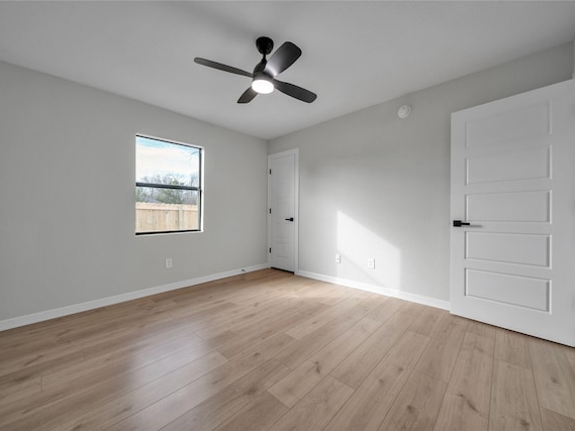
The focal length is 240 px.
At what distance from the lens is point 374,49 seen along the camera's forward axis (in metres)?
2.11

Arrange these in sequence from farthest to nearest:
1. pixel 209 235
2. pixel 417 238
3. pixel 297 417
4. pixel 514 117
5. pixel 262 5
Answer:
pixel 209 235 > pixel 417 238 > pixel 514 117 > pixel 262 5 > pixel 297 417

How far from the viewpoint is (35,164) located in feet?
8.17

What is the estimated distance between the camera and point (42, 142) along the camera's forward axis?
252 centimetres

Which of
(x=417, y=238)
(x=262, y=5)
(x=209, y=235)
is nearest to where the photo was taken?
(x=262, y=5)

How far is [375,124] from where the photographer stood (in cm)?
319

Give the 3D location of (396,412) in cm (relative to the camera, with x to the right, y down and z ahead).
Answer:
(60, 107, 131)

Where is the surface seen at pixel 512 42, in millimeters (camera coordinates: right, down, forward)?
(1891, -1447, 1978)

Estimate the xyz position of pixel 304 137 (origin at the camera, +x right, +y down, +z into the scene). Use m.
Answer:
(0.30, -1.30, 4.07)

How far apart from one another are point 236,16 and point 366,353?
2694mm

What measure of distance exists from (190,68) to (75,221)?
2.04m

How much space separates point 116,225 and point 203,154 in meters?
1.52

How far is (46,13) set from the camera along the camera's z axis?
1.80 meters

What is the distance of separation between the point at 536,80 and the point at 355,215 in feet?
7.14

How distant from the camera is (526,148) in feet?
6.68

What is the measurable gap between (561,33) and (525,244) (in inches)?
67.3

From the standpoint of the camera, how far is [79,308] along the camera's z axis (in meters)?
2.71

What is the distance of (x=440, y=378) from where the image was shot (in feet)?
5.12

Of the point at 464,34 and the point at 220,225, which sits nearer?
the point at 464,34

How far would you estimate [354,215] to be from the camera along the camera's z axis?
342cm

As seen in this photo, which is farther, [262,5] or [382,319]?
[382,319]

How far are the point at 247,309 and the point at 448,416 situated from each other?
194 centimetres

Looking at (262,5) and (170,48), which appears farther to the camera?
(170,48)
